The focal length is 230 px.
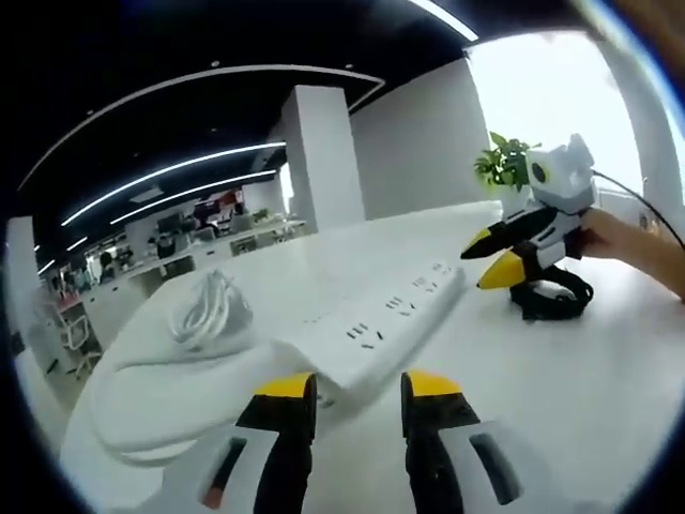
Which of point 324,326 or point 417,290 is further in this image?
point 417,290

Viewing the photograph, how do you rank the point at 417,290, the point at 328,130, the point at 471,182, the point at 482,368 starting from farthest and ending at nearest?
the point at 328,130
the point at 471,182
the point at 417,290
the point at 482,368

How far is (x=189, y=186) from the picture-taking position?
377.1 centimetres

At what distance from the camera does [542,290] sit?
0.585ft

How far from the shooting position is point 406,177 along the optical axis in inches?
107.72

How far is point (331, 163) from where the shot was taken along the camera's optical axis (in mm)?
2478

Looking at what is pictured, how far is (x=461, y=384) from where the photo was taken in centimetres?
11.4

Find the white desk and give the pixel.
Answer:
(557, 375)

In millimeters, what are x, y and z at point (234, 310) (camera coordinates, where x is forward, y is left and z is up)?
(219, 127, -45)

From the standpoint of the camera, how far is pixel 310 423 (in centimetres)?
7.4

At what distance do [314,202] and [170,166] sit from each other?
3.158 metres

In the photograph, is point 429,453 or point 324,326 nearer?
point 429,453

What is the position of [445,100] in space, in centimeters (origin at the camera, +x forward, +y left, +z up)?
(189.5, -106.2, 192.1)

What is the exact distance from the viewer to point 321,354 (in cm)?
12.0

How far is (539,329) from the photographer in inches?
5.33

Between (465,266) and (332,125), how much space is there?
276.5 cm

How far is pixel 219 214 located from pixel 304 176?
2.532m

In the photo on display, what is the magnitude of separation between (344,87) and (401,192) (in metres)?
1.712

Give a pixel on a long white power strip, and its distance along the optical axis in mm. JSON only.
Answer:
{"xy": [380, 319], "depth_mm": 156}

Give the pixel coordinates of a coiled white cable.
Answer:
[209, 308]

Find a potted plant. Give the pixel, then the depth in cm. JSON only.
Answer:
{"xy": [501, 164], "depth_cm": 72.8}
